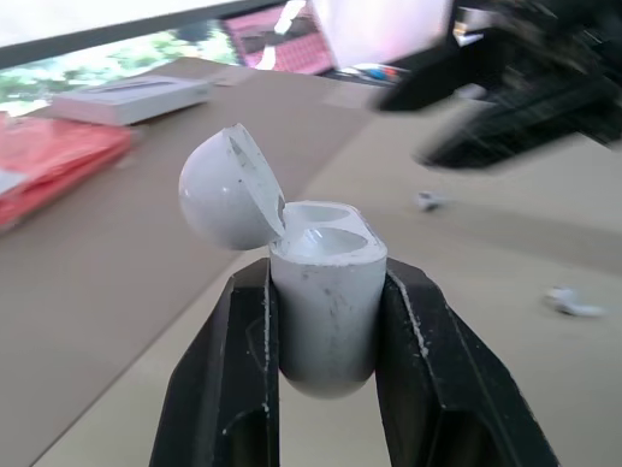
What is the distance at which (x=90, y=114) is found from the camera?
1.547ft

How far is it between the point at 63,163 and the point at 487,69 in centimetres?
31.8

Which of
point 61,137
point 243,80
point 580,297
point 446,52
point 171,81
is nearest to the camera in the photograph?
point 446,52

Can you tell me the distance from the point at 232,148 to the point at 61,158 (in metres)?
0.36

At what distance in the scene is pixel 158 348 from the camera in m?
0.25

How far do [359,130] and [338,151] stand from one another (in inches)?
2.37

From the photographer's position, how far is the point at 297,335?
78mm

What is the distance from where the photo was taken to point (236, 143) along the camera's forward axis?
76 millimetres

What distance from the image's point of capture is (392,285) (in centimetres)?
7.8

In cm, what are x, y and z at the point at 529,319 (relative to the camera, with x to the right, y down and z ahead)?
(12.7, 5.0, 27.9)

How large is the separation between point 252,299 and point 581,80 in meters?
0.17

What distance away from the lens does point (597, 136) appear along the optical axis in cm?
18.8

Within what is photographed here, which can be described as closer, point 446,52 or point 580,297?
point 446,52

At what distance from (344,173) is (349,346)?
0.37 meters

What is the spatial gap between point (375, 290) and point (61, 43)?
812 mm

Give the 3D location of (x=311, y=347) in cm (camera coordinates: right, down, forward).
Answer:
(0.0, 1.9, 7.8)

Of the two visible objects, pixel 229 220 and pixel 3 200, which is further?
pixel 3 200

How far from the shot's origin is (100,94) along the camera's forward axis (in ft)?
1.62

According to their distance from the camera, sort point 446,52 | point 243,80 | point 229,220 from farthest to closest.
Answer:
1. point 243,80
2. point 446,52
3. point 229,220

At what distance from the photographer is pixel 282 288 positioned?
78 mm

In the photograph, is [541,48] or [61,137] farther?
[61,137]

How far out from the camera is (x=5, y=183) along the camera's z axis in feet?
1.07

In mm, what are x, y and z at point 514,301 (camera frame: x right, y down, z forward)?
(124, 41, 293)
